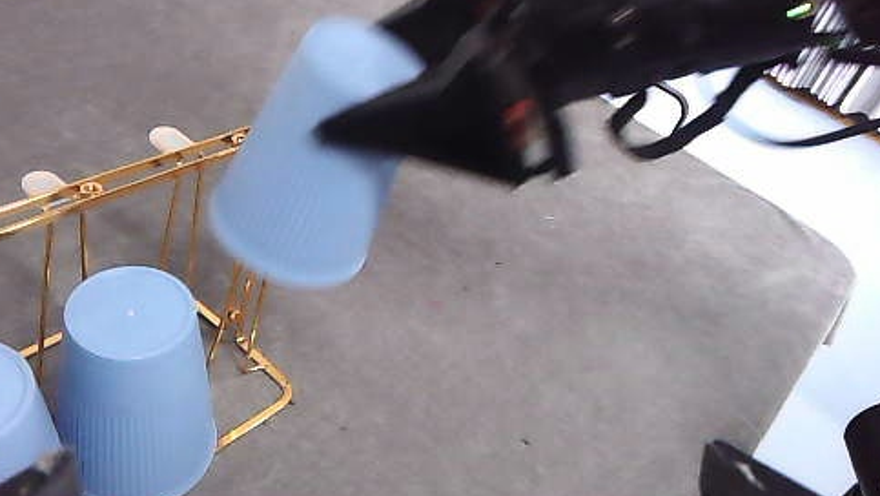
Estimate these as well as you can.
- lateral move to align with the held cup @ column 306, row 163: 37 millimetres to the left
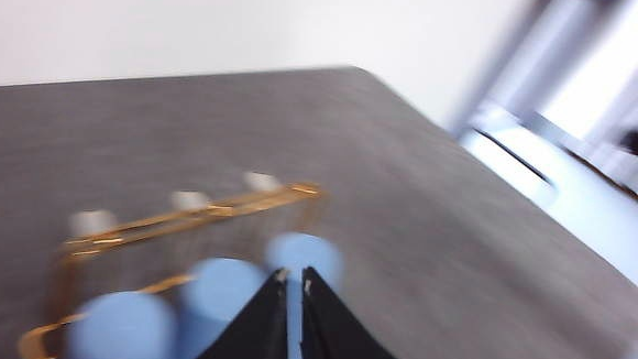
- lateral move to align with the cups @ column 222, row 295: 55 millimetres to the left
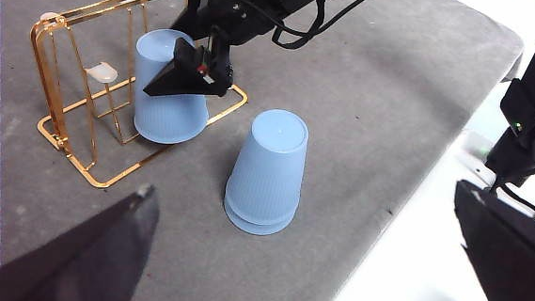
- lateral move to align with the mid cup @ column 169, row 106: 150 millimetres to the left
